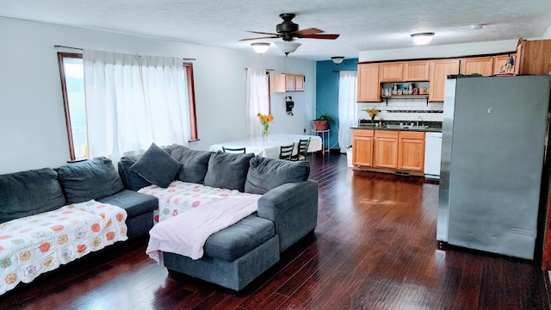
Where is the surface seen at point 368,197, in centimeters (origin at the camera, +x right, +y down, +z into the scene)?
(142, 65, 533)

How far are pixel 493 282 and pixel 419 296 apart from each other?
2.43ft

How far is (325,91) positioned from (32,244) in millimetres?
7830

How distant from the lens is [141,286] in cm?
293

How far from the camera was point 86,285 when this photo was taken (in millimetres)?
2969

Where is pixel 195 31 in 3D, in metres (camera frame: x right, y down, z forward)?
(-1.07, -1.67, 4.70)

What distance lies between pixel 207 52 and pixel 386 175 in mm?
4063

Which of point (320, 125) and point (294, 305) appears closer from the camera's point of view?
point (294, 305)

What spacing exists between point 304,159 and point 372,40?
7.76 feet

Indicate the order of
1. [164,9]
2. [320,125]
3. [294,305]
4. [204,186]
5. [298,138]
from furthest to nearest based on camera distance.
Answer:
[320,125], [298,138], [204,186], [164,9], [294,305]

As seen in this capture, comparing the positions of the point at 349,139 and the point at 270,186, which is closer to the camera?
the point at 270,186

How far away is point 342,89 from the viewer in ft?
30.1

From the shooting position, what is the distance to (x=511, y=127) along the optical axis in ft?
10.5

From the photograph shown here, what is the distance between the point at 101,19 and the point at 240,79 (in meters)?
3.27

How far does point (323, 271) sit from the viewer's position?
3.14 meters

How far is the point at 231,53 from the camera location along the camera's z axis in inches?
260

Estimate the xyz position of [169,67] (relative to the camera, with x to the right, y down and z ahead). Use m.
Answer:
(-1.65, -1.36, 5.41)

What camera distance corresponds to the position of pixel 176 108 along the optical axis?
556cm

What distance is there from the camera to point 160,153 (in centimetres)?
453

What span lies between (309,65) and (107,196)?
21.7 ft

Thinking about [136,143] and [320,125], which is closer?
[136,143]

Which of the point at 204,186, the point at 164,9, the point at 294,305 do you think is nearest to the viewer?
the point at 294,305

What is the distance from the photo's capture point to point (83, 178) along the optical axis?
392cm
